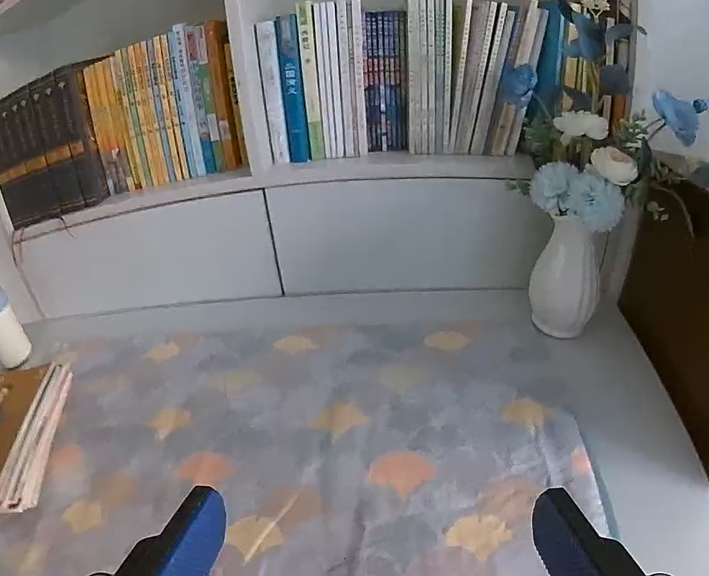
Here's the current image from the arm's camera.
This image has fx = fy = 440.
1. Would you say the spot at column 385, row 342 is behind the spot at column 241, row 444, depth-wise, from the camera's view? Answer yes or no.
Yes
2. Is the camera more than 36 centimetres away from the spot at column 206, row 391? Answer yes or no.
Yes
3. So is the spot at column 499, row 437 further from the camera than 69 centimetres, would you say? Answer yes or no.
No
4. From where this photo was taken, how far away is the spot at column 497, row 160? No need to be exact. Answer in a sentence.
Looking through the camera, the spot at column 497, row 160 is about 56 centimetres away.
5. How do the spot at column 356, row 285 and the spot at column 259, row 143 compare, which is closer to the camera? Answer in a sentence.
Of the spot at column 356, row 285 and the spot at column 259, row 143, the lower depth value goes to the spot at column 259, row 143.
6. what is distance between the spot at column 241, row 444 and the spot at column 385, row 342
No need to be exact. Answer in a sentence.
Going straight from the spot at column 241, row 444 to the spot at column 385, row 342 covers 22 centimetres.
